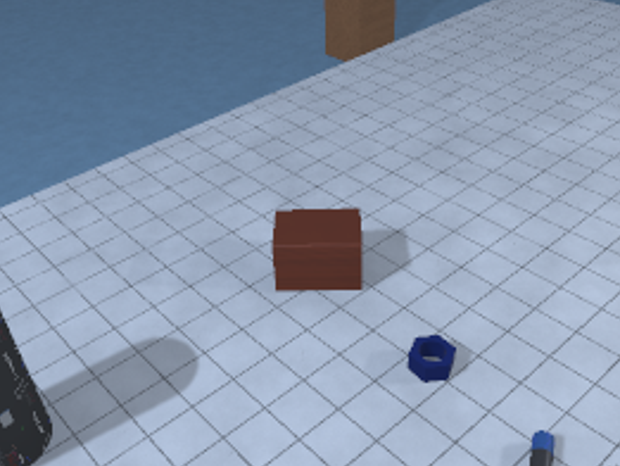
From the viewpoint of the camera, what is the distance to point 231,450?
46.1 centimetres

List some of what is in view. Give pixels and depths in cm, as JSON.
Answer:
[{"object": "block", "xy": [317, 250], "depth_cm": 56.4}, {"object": "nut", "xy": [431, 350], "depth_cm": 52.1}]

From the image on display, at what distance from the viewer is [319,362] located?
0.52m

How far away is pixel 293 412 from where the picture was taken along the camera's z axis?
48.5 centimetres

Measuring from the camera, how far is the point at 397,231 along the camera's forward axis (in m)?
0.66

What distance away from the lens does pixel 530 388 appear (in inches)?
19.50

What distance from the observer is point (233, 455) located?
1.501ft

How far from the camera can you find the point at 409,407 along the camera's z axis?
0.48 m

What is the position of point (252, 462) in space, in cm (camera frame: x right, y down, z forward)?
(-3.9, 15.9, 45.2)

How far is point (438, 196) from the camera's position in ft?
2.31
